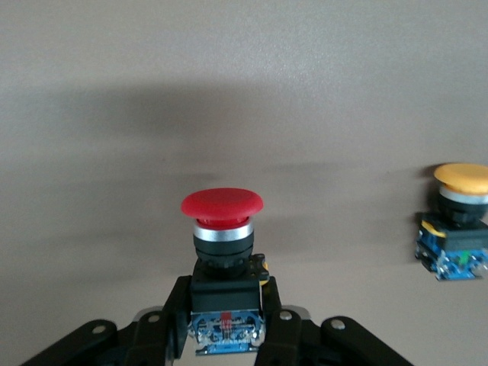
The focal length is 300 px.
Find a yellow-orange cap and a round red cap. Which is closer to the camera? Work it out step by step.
Yellow-orange cap: at (463, 178), depth ~ 18.2 cm
Round red cap: at (222, 204), depth ~ 12.7 cm
Comparison: 12.7 < 18.2
Answer: round red cap
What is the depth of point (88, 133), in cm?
18.6
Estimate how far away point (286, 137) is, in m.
0.192
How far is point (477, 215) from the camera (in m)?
0.185
